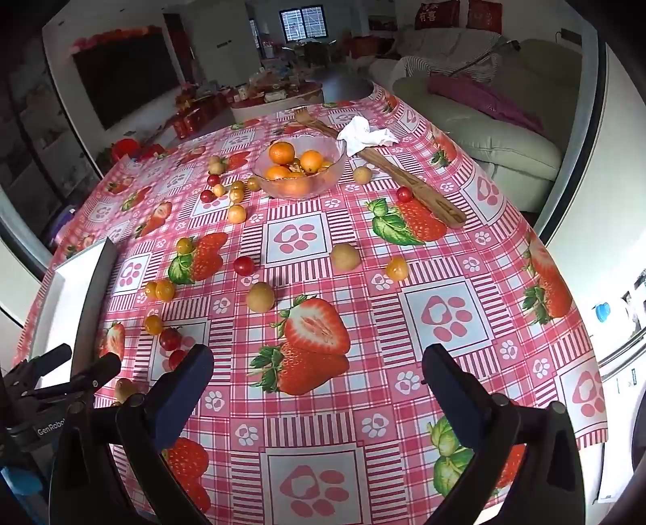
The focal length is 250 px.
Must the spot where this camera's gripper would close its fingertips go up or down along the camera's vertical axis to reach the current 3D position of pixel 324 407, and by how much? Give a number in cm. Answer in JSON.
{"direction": "down", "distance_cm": 6.1}

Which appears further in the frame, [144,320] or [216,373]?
[144,320]

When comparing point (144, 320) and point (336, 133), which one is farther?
point (336, 133)

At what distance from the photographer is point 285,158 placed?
313mm

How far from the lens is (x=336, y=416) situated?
0.527 ft

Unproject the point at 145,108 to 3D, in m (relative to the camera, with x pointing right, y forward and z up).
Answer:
(-2.078, 1.955, 2.045)

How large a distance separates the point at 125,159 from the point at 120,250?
0.469 meters

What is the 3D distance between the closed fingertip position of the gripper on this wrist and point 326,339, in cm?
7.1

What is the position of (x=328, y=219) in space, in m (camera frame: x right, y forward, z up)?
(0.014, 0.280, 0.064)

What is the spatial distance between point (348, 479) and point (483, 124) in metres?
0.857

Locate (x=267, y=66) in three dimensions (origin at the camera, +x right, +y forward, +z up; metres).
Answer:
(-0.445, 1.637, 1.916)

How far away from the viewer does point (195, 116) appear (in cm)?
243.3

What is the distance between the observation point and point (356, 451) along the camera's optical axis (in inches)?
5.61

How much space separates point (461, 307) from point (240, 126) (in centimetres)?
66.2

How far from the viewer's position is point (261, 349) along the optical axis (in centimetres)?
20.2

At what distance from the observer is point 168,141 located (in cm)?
229.4

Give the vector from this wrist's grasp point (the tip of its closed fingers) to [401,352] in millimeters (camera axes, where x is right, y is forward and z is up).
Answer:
(66, 53, -24)

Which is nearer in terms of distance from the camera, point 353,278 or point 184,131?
point 353,278

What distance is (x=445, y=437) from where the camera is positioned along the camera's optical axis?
134mm

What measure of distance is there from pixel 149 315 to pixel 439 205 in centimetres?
36.4

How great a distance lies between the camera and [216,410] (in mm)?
173

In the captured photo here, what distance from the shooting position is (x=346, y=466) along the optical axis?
5.38 inches

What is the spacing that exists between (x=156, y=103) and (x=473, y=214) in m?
3.649

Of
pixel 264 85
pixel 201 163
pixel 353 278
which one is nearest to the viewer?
pixel 353 278

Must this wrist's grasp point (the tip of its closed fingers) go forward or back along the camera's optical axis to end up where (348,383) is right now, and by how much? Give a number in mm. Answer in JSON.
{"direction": "forward", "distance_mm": 46}

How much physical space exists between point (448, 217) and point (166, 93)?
392.5 cm

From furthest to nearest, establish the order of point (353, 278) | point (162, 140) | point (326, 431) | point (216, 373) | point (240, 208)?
1. point (162, 140)
2. point (240, 208)
3. point (353, 278)
4. point (216, 373)
5. point (326, 431)
